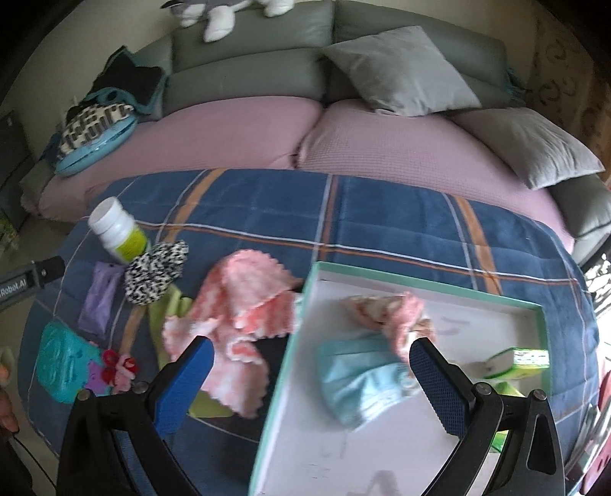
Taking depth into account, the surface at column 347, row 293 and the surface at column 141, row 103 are 46.4 inches apart.
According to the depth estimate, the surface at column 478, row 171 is 14.8 inches from the camera.
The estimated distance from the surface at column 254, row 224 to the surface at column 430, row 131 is 19.9 inches.
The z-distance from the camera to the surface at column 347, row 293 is 9.1 inches.
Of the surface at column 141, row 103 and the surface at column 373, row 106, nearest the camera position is the surface at column 373, row 106.
